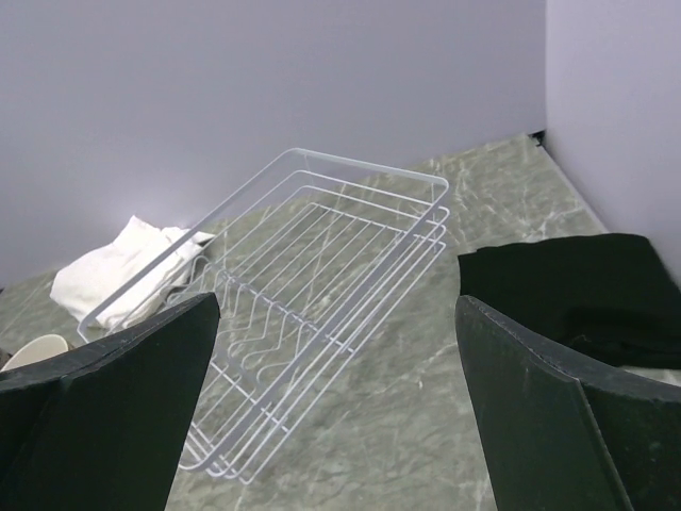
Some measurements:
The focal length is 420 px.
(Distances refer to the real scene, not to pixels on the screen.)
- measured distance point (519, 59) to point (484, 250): 327 millimetres.
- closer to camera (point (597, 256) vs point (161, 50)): Point (597, 256).
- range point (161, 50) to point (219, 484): 587 millimetres.
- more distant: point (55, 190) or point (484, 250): Point (55, 190).
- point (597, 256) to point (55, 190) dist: 882 millimetres.
